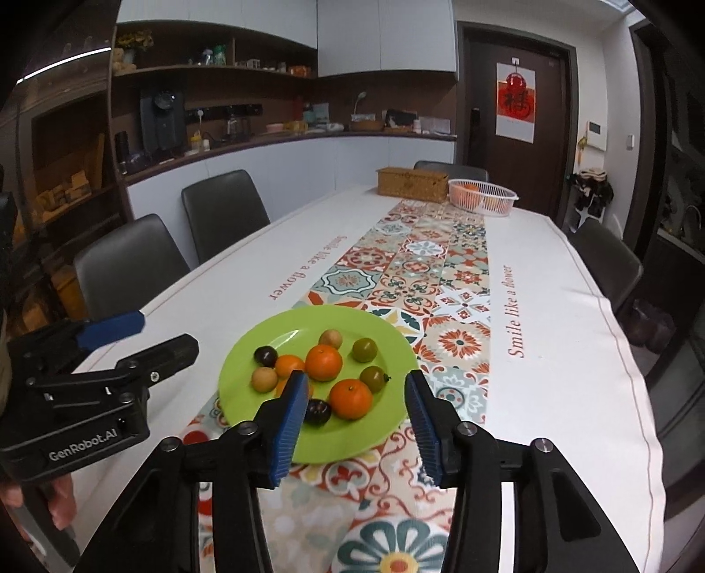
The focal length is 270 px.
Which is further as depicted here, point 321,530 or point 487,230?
point 487,230

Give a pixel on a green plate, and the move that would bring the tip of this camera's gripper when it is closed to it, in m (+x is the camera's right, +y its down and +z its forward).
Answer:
(282, 329), offset (-0.098, -0.003, 0.212)

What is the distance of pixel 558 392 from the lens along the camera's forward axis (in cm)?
25.2

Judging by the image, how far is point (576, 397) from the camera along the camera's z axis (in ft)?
0.789

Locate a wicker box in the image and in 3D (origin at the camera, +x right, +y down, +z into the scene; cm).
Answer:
(412, 184), at (19.7, -42.4, 89.1)

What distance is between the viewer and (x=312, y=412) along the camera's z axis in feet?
0.748

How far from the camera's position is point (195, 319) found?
1.268ft

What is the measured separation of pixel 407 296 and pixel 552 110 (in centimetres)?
230.9

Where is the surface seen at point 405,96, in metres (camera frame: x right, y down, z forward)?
(0.373, -1.582, 1.616)

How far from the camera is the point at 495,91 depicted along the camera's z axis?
4.766 feet

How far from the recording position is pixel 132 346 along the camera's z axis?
0.327 m

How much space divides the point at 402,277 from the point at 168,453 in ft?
1.463

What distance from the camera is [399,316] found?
1.254ft

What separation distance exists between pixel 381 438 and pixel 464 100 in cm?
223.3

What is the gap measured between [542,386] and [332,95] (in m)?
2.429

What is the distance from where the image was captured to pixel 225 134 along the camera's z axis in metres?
1.295

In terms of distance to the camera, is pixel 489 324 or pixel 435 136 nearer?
pixel 489 324

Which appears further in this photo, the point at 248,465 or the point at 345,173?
the point at 345,173

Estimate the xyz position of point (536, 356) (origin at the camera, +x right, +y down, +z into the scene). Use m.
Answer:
(0.242, 0.071, 0.305)

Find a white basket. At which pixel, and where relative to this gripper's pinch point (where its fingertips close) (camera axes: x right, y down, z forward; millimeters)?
(482, 197), offset (400, -373, 625)
